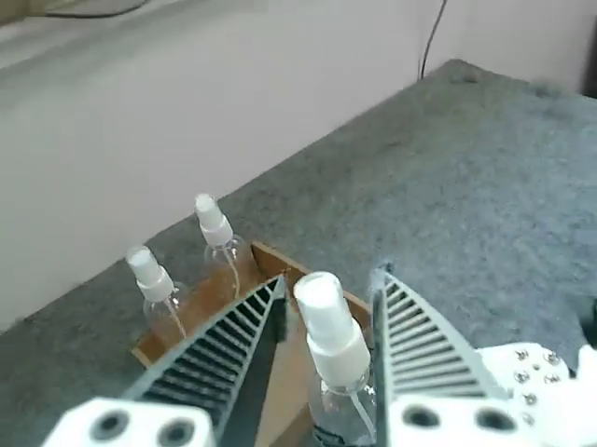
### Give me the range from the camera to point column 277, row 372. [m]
~0.368 m

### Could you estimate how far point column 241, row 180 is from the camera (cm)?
~56.8 cm

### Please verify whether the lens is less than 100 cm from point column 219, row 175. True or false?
true

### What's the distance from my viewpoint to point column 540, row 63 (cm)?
~93.2 cm

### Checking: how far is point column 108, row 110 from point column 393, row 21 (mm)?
~414 mm

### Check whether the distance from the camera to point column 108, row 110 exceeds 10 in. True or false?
true

